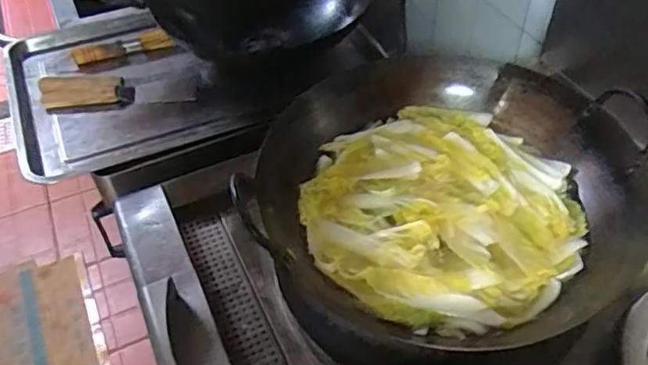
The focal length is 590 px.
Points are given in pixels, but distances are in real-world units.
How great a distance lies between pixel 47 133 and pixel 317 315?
0.517 metres

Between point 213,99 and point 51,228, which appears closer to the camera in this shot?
point 213,99

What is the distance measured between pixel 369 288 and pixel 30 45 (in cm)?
80.0

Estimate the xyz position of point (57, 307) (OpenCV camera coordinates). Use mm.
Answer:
(-717, 337, 1635)

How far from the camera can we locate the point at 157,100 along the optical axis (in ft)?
3.160

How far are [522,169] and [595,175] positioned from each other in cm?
8.9

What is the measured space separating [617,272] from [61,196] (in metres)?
1.730

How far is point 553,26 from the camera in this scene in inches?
38.98

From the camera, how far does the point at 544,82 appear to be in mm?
777

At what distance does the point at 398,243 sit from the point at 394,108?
234 millimetres

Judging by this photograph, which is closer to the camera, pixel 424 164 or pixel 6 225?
pixel 424 164

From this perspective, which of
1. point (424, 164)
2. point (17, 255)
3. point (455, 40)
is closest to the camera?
point (424, 164)

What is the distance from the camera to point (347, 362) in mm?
685

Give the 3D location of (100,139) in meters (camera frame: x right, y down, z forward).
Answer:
(-0.339, -0.065, 0.911)

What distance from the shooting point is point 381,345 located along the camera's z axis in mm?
623

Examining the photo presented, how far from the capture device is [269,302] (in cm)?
74.6

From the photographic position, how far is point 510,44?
1217 millimetres

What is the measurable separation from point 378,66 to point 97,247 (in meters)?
1.227

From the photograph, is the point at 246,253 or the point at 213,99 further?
the point at 213,99

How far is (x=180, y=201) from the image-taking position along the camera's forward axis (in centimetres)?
84.8

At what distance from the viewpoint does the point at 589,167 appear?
2.358ft

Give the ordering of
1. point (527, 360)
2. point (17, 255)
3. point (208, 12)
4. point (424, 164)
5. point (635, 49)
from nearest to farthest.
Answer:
1. point (527, 360)
2. point (424, 164)
3. point (635, 49)
4. point (208, 12)
5. point (17, 255)

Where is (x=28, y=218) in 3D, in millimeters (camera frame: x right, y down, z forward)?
(-921, 112, 1888)
